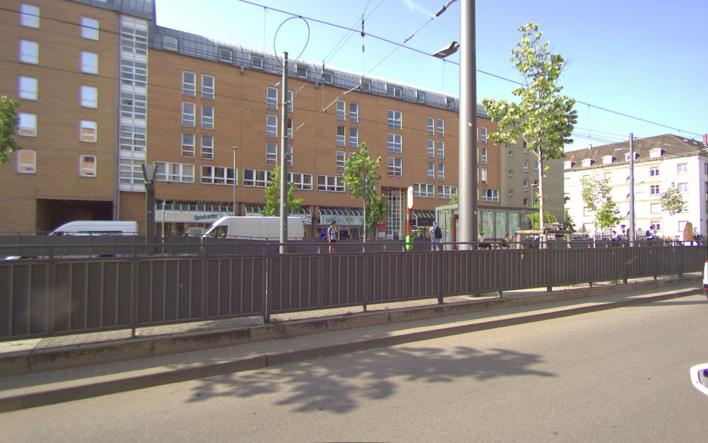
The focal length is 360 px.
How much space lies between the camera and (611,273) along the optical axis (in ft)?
27.6

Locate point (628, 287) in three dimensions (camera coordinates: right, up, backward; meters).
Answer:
(6.39, -1.42, -8.55)

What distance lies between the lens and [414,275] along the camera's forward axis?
5.67 metres

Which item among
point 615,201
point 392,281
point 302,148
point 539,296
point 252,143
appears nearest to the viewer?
point 392,281

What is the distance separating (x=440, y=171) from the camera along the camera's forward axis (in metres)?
49.7

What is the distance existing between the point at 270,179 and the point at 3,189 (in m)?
20.5

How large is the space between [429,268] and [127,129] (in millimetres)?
34435

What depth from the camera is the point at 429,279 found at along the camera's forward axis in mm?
5790

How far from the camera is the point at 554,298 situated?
7.15 metres

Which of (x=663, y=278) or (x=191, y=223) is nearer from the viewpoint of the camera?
(x=663, y=278)

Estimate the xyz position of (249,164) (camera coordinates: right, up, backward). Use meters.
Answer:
(-10.59, 5.69, -36.00)

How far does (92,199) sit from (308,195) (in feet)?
63.2

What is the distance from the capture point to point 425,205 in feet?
151

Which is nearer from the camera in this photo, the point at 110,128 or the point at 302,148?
the point at 110,128

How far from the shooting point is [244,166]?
3593 centimetres

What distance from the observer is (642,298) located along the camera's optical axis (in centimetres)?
781

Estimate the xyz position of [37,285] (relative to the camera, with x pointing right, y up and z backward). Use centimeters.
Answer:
(-308, -57, -350)

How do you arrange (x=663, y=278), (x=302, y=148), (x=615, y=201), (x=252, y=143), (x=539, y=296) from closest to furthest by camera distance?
(x=539, y=296)
(x=663, y=278)
(x=252, y=143)
(x=302, y=148)
(x=615, y=201)

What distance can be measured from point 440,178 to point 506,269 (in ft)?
137

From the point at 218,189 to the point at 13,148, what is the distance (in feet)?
71.8

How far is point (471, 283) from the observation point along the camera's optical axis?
6.27 meters

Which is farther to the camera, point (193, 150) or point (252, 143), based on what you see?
point (252, 143)

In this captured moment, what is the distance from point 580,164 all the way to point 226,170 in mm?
70903
